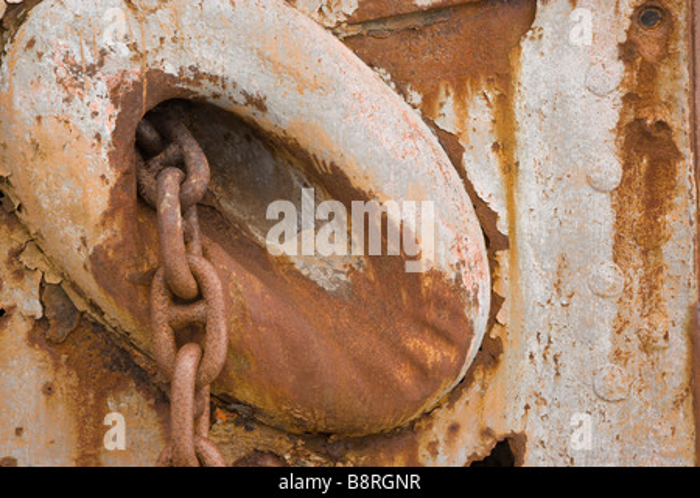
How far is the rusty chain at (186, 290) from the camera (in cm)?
163.7
